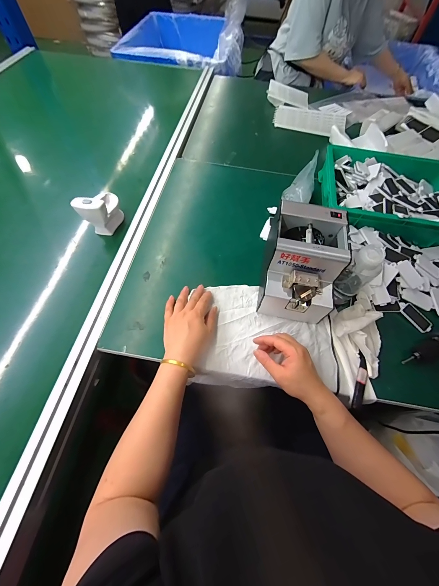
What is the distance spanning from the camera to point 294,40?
3.036 ft

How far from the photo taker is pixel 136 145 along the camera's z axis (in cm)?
200.6

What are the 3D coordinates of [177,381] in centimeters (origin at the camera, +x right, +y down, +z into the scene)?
(-6.7, 14.2, 37.6)

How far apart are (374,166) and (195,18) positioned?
1446 millimetres

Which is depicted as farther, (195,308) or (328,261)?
(195,308)

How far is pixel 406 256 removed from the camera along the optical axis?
51.6 centimetres

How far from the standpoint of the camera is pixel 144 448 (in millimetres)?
323

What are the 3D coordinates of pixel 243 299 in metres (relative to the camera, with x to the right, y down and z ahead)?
(0.051, 0.014, 0.501)

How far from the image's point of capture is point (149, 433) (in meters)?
0.33

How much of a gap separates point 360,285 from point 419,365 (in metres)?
0.17

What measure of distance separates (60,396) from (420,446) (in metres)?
0.93

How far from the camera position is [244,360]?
437 millimetres

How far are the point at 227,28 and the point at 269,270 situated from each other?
4.590ft

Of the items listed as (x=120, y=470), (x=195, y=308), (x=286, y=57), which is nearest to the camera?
(x=120, y=470)

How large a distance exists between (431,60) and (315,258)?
158.7 cm

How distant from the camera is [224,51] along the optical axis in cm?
106.1

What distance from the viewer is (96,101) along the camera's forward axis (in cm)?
161.6

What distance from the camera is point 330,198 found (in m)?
0.56

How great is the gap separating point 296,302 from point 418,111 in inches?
38.24

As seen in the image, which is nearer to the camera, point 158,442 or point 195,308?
point 158,442

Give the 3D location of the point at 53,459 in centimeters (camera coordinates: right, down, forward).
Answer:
(-25.8, 25.8, 36.5)

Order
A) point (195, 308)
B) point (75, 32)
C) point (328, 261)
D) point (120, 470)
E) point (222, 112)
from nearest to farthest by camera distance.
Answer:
1. point (120, 470)
2. point (328, 261)
3. point (195, 308)
4. point (222, 112)
5. point (75, 32)

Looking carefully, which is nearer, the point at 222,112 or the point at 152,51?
the point at 222,112
